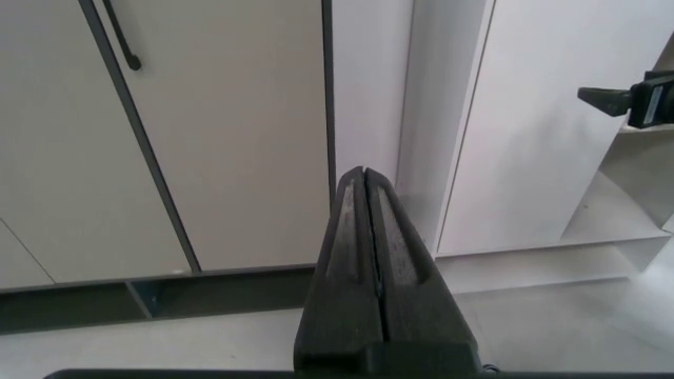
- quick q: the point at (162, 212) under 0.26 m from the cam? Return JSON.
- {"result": false}
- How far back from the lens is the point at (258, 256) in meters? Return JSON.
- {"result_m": 0.567}
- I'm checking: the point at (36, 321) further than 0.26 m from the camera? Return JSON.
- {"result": true}
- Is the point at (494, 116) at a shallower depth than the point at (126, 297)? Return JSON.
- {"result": true}
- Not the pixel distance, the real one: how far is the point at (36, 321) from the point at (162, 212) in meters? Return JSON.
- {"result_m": 0.412}
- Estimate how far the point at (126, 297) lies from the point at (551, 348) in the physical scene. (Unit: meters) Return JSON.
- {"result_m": 0.806}
